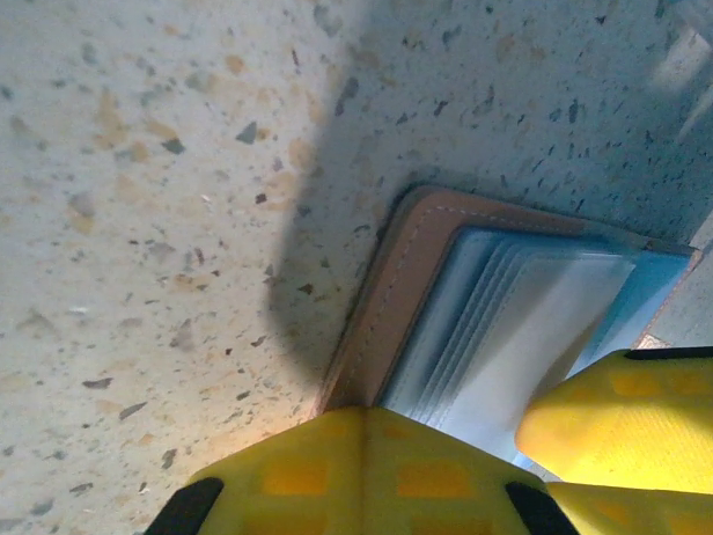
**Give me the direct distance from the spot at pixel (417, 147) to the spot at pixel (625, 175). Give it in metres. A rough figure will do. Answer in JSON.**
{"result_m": 0.08}

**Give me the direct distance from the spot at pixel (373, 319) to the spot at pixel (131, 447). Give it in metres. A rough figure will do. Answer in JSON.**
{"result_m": 0.04}

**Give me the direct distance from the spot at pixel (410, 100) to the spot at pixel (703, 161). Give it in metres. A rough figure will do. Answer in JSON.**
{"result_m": 0.13}

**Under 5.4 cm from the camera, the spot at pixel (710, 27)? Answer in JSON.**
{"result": false}

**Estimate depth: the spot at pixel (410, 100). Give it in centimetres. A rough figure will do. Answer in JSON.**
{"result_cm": 6}

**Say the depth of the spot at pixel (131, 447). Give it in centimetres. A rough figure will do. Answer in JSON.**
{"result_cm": 7}

